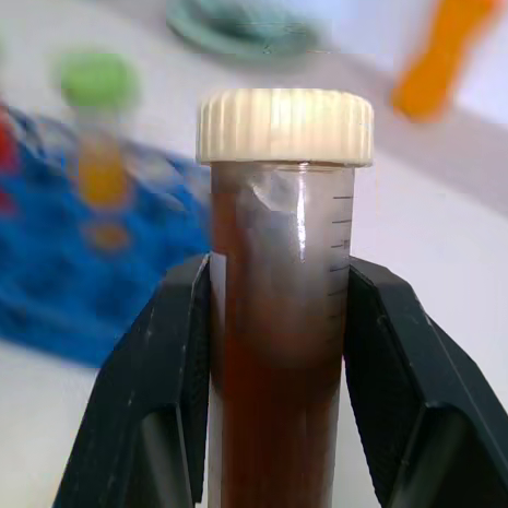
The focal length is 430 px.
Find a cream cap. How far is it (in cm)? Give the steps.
Location: (247, 125)
Edges: (199, 124), (372, 128)
Size in the image = sqrt((372 - 199)^2 + (128 - 124)^2) = 173 px
Actual size ≈ 3.2 cm
Distance from the camera = focal length * actual size / size in the image = 430 * 3.2 / 173 = 8.0 cm
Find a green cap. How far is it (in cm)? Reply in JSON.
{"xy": [96, 79], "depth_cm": 17.9}
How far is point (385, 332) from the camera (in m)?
0.068
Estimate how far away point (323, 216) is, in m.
0.076
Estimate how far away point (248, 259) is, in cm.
7.6
